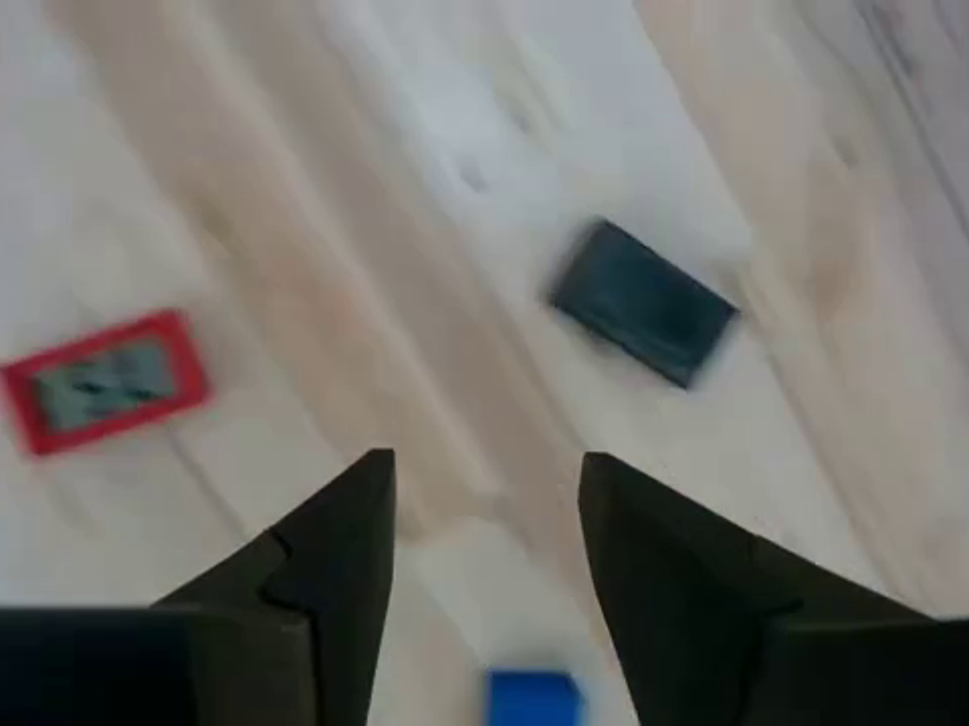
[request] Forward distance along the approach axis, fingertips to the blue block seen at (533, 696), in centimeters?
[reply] approximately 9.0 cm
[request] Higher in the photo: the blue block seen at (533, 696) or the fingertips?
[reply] the fingertips
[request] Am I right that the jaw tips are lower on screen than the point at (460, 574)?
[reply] no
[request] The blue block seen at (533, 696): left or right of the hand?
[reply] right
